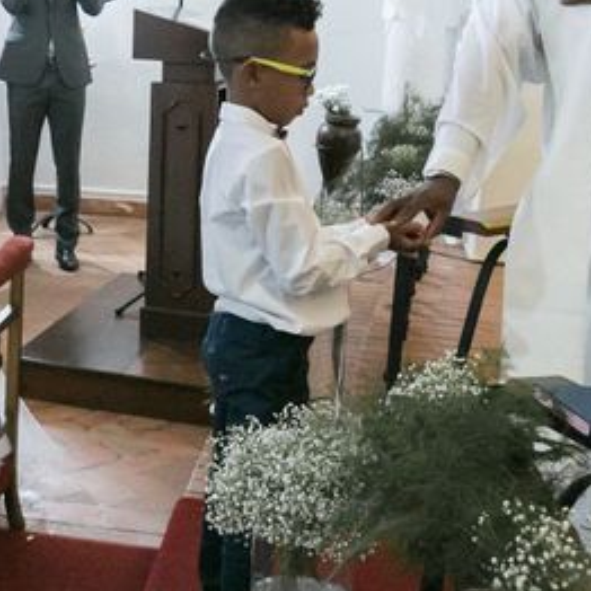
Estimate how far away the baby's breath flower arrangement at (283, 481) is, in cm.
117.9
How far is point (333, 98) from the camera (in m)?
4.152
